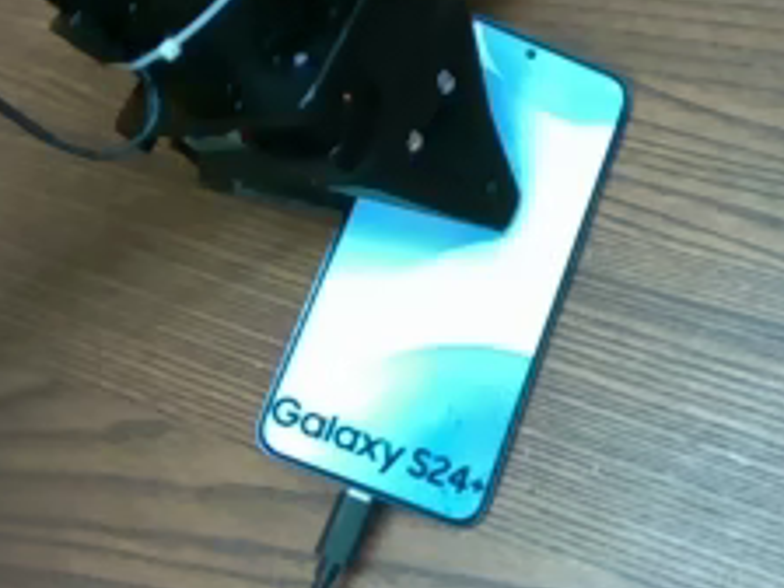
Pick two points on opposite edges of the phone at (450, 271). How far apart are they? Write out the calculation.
Real size ≈ 15.8 cm
Opposite edges: (363, 487), (542, 46)
Apparent size = √((542 − 363)² + (487 − 46)²) = 476 px
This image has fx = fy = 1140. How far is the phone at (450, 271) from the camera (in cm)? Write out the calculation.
Depth = focal length × real size / apparent size = 1140 × 15.8 / 476 = 37.8 cm
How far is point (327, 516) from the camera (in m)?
0.369
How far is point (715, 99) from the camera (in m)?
0.390
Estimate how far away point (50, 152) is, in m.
0.442
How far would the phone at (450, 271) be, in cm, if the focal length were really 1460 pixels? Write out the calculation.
Depth = focal length × real size / apparent size = 1460 × 15.8 / 476 = 48.5 cm
